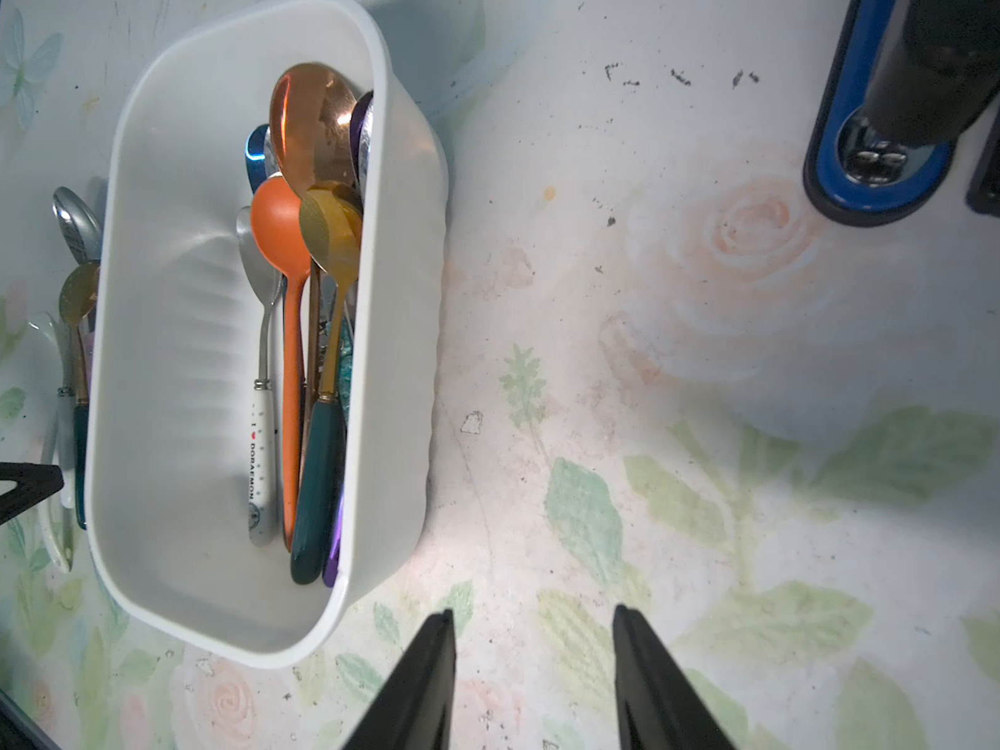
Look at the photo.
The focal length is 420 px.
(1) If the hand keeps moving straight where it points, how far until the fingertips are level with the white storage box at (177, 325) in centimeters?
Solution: 14.9 cm.
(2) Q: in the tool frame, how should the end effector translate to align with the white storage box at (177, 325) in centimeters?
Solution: Left by 18.4 cm; up by 1.4 cm.
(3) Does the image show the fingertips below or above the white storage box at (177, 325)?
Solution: Below.
